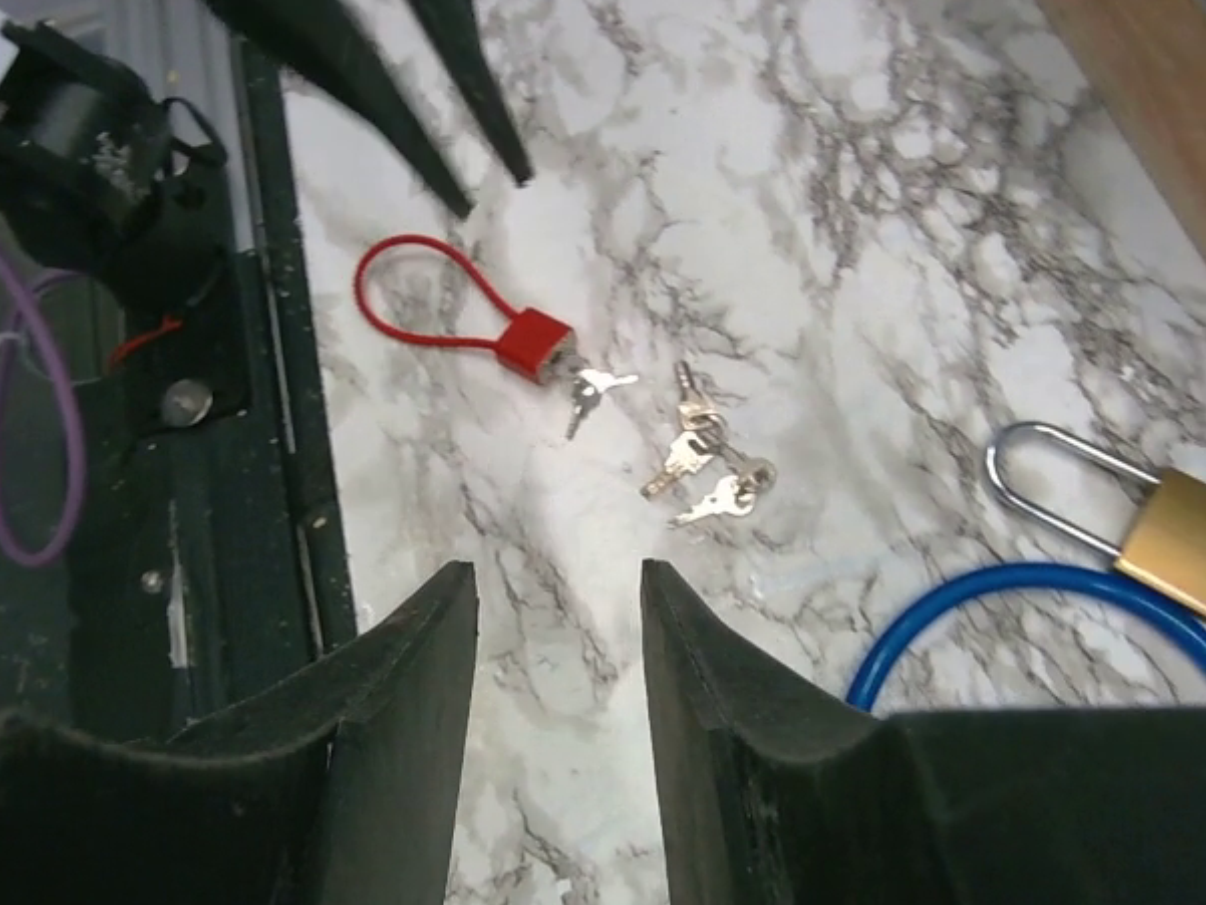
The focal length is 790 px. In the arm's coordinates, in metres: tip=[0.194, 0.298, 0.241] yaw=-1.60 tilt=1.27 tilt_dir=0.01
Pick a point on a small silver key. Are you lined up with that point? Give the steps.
Small silver key: at (594, 382)
Going straight down, the gripper lands at: (633, 710)
Error right in the picture ≈ -0.016 m
Error up in the picture ≈ 0.168 m
Picture right, in the arm's axes = (cos(yaw), sin(yaw)) = (cos(-1.60), sin(-1.60)) = (-0.029, -1.000)
Picture up, in the arm's axes = (-sin(yaw), cos(yaw)) = (1.000, -0.029)
Move = error right · picture right + error up · picture up = -0.016 · (-0.029, -1.000) + 0.168 · (1.000, -0.029) = (0.168, 0.011) m
New position = tip + move = (0.194, 0.298) + (0.168, 0.011) = (0.362, 0.309) m
Length of the move = √(0.168² + 0.011²) = 0.168 m
Lined up (within 0.02 m)? 0.168 ≥ 0.02, so no
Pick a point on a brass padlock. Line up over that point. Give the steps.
Brass padlock: at (1174, 546)
Going straight down, the gripper lands at: (633, 710)
Error right in the picture ≈ 0.237 m
Error up in the picture ≈ 0.060 m
Picture right, in the arm's axes = (cos(yaw), sin(yaw)) = (cos(-1.60), sin(-1.60)) = (-0.029, -1.000)
Picture up, in the arm's axes = (-sin(yaw), cos(yaw)) = (1.000, -0.029)
Move = error right · picture right + error up · picture up = 0.237 · (-0.029, -1.000) + 0.060 · (1.000, -0.029) = (0.053, -0.239) m
New position = tip + move = (0.194, 0.298) + (0.053, -0.239) = (0.247, 0.059) m
Length of the move = √(0.053² + (-0.239)²) = 0.245 m
Lined up before moving (within 0.02 m)? 0.245 ≥ 0.02, so no
